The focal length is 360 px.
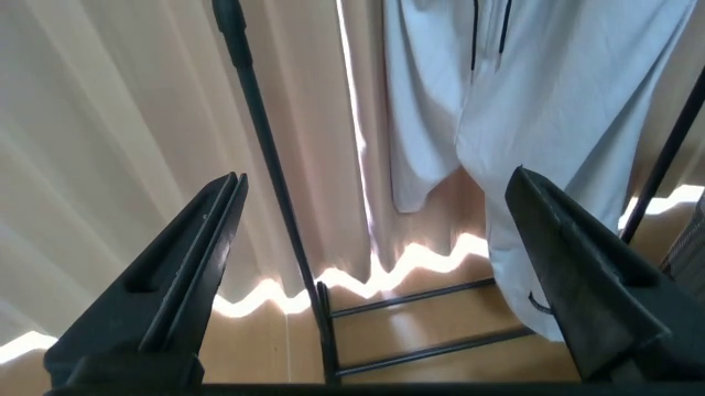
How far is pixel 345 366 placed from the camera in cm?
85.8

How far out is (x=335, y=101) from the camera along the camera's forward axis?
0.64 meters

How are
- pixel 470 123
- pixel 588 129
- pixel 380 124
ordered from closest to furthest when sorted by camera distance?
pixel 588 129 < pixel 470 123 < pixel 380 124

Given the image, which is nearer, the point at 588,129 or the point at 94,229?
the point at 588,129

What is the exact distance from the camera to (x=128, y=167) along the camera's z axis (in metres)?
0.65

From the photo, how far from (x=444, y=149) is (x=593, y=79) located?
323mm

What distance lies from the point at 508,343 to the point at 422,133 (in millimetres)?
561

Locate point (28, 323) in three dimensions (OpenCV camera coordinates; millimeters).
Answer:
(-841, 330, 915)

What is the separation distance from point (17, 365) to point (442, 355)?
3.634 ft

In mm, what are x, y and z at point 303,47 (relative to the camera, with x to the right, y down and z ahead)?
(-77, -236, 566)

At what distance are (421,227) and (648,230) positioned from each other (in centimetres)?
60.6

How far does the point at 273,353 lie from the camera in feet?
2.87

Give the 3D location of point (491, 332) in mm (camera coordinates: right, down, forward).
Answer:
(342, 334, 878)

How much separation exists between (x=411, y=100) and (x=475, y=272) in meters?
0.58

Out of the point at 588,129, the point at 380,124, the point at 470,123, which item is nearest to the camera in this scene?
the point at 588,129

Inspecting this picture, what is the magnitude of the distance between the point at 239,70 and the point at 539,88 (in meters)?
0.36

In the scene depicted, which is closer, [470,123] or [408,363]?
[470,123]

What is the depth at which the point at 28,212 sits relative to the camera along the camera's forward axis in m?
0.69

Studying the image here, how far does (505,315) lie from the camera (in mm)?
907

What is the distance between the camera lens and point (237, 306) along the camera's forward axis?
961 mm

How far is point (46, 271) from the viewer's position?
801mm

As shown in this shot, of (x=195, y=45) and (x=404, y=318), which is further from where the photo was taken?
(x=404, y=318)

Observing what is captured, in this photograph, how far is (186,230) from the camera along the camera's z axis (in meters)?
0.11
